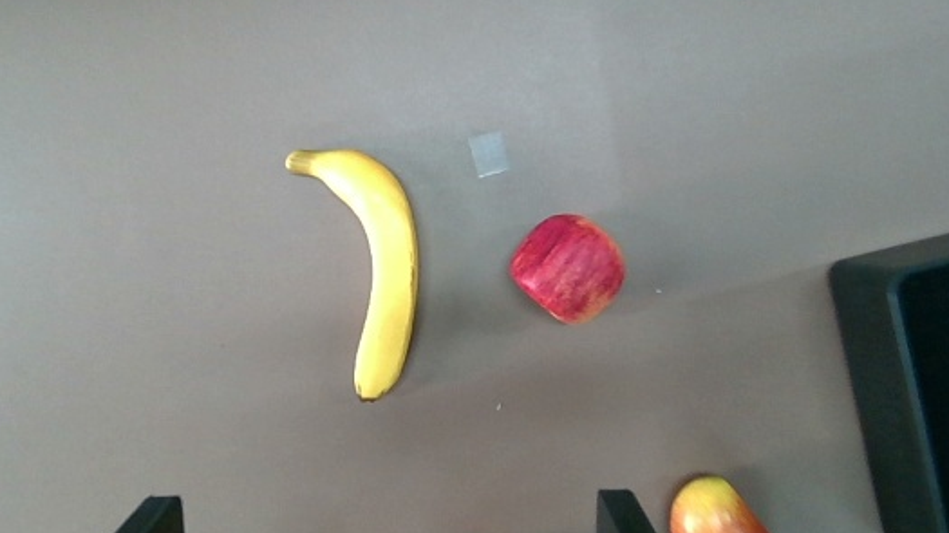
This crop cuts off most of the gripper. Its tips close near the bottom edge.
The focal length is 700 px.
Lining my fingers up with the banana takes a sideways move of 2 inches to the left.
Along where the gripper points, the separation between its tips and the banana is 13 inches.
